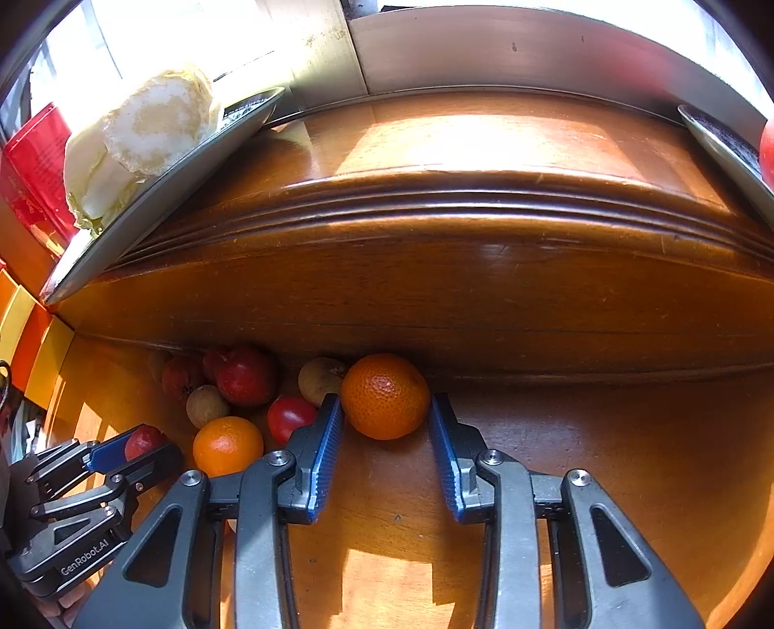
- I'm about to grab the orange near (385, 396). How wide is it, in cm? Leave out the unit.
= 3.3
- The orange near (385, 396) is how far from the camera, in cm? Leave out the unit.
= 10.6
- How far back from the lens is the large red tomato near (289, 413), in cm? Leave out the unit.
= 12.1
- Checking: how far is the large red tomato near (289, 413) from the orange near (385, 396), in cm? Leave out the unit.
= 4.7
